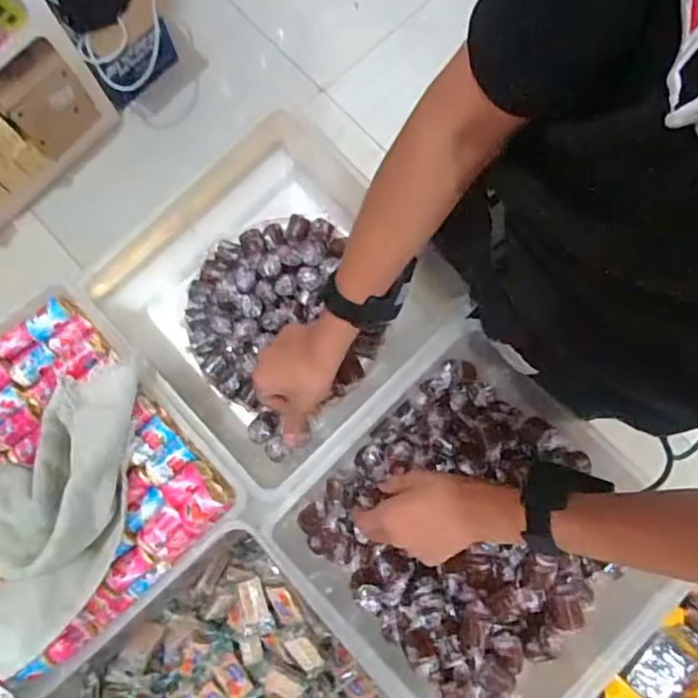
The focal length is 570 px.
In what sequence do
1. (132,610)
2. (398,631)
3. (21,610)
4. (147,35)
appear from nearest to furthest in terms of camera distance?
(21,610) → (132,610) → (398,631) → (147,35)

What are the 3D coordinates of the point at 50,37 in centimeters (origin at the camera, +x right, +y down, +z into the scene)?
(-54.8, -57.1, 98.7)

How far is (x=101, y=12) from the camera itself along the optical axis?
3.618 ft

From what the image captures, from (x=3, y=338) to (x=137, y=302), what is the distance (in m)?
0.151

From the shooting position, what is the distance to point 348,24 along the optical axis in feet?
4.530

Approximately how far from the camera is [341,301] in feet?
1.538

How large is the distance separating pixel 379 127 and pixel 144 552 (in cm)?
108.2

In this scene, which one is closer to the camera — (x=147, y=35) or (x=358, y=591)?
(x=358, y=591)

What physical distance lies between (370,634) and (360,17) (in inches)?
53.79

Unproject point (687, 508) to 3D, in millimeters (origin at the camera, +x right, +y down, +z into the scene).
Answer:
(228, 108, 404)

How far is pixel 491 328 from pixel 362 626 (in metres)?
0.322

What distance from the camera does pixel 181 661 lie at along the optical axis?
0.569 meters

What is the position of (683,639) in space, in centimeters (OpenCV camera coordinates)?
(31.5, 27.5, 56.8)

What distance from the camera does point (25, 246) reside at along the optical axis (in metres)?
1.270

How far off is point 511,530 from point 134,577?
0.334 metres

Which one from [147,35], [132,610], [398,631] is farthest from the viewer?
[147,35]

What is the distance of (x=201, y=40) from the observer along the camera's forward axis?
128.2cm

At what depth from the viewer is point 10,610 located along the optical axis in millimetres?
426

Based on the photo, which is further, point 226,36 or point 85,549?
point 226,36

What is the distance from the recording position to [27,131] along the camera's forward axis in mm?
1067

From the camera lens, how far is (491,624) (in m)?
0.559

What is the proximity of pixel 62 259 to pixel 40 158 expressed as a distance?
28.8cm

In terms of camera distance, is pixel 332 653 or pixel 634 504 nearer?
pixel 634 504
